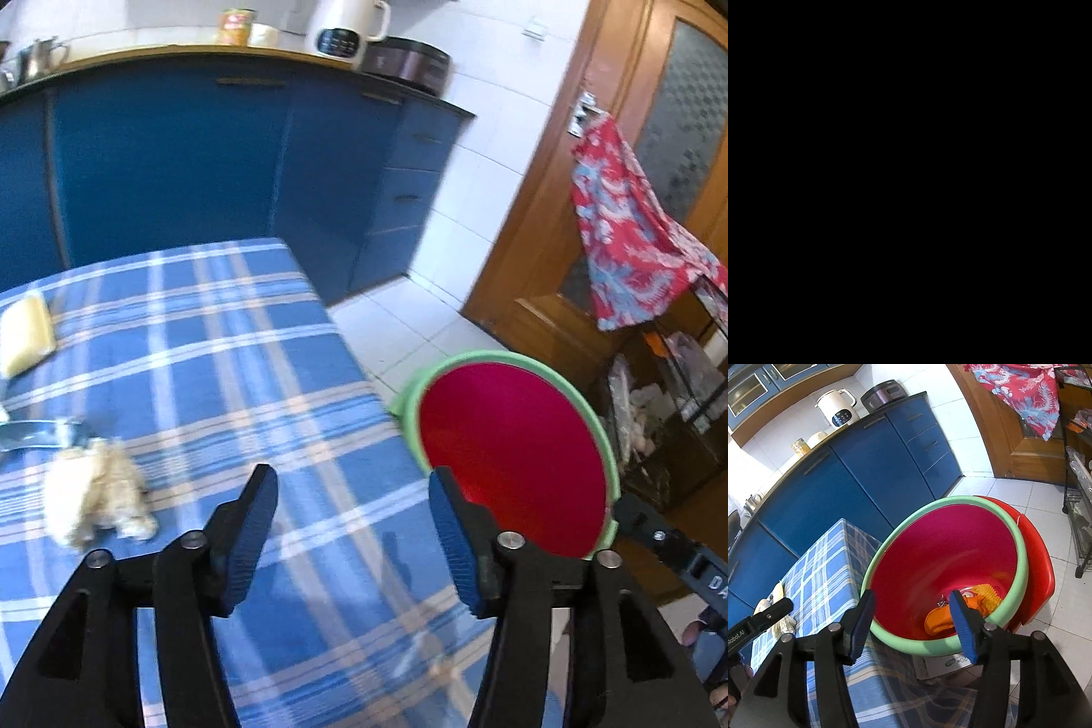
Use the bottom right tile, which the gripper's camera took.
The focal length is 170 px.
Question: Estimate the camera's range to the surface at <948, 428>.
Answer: 101.9 centimetres.

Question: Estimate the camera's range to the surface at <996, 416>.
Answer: 70.3 centimetres.

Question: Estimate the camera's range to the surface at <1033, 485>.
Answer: 87.8 centimetres.

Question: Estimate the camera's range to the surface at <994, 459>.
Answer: 97.3 centimetres.

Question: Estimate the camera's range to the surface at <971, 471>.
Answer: 123.6 centimetres.

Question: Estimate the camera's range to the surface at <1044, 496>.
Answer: 78.4 centimetres.

